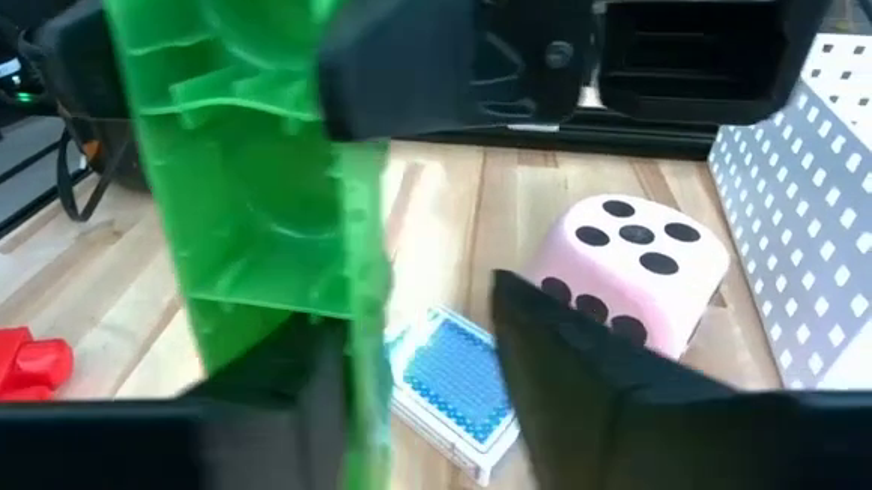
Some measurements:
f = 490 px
fingertips—the pink die @ (x=632, y=274) distance (cm)?
=> 15.5 cm
In the gripper frame, what is the left/right and up/down move toward the blue card @ (x=453, y=385) (cm)?
=> Right 2.3 cm, down 11.1 cm
Would the gripper still be short of the blue card @ (x=453, y=385) after advancing 21 cm in the direction it points? True or false?
=> False
